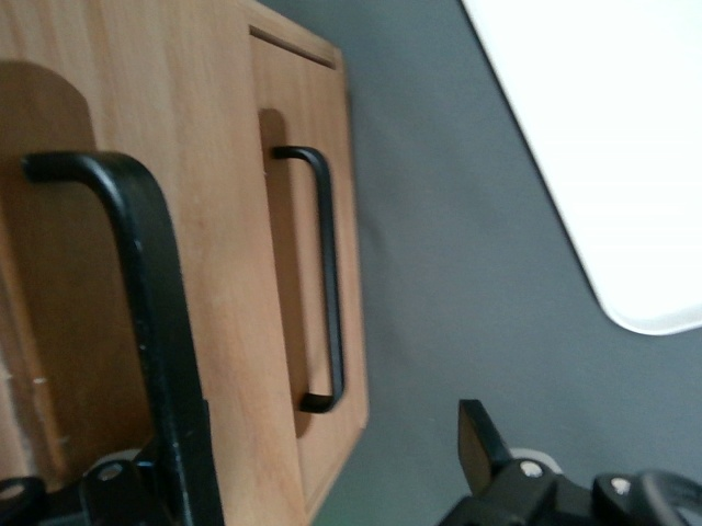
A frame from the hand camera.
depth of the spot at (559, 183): 315 mm
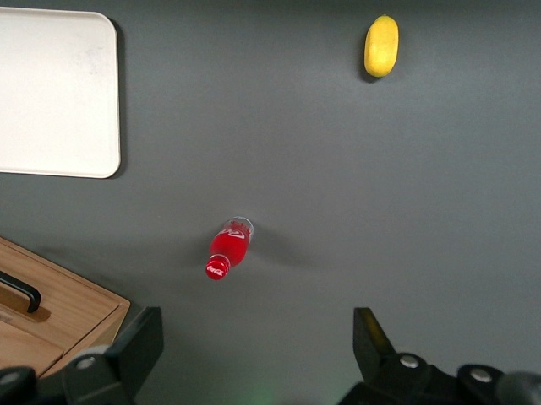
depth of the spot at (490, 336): 616 mm
